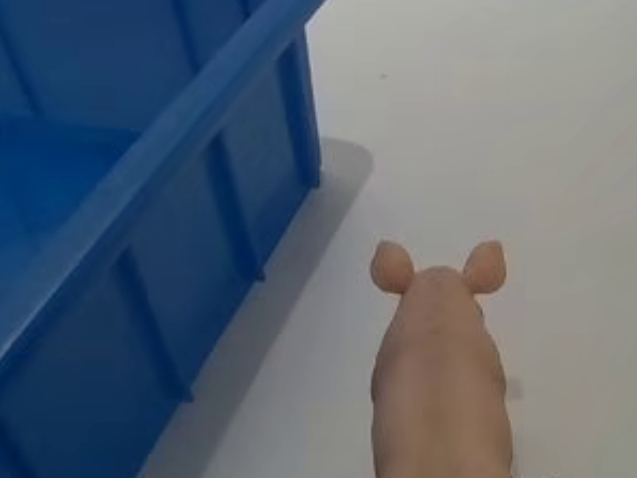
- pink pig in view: Y
